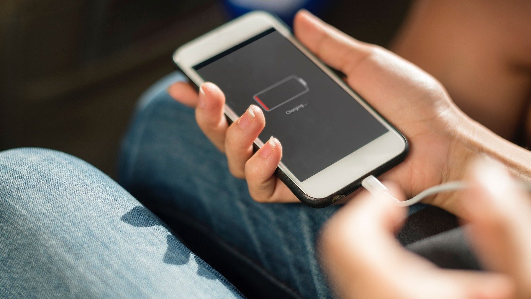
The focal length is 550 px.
please estimate depth for the white charging cable at pixel (383, 190)
Roughly is fine. Answer in a sentence.
The distance from the camera to the white charging cable at pixel (383, 190) is 275 mm.
How far does the smartphone at pixel (296, 106) sit from the white charging cable at pixel (383, 190)? Roughly is fine. Answer in a sentence.
Taking depth into account, the white charging cable at pixel (383, 190) and the smartphone at pixel (296, 106) are 68 mm apart.
camera to the smartphone at pixel (296, 106) distance pls
Roughly is fine. Answer in a sentence.
The range from the camera to the smartphone at pixel (296, 106) is 307 mm.
I'd like the distance from the camera to the point at (39, 165). Roughly is fine. Answer in a sentence.
The range from the camera to the point at (39, 165) is 271 mm.
Estimate the distance between the camera and the point at (466, 26). Roughly is fine. Answer in a sentence.
From the look of it, the point at (466, 26) is 332 mm from the camera.
